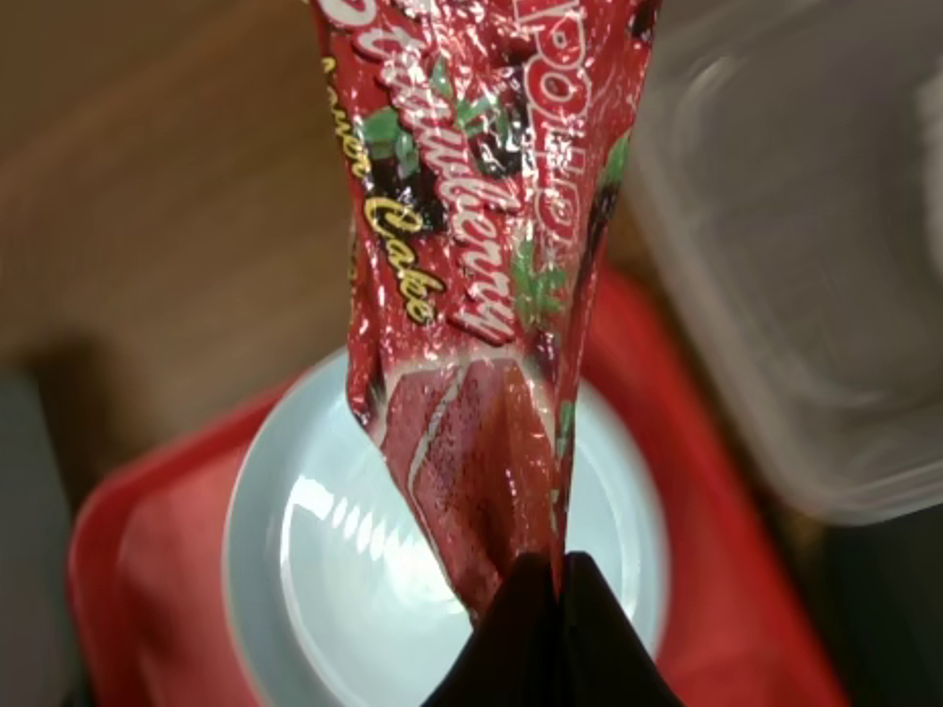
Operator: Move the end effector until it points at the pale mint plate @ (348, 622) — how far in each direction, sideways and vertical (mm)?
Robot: left by 88, down by 156
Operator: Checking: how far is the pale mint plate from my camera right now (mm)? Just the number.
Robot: 281
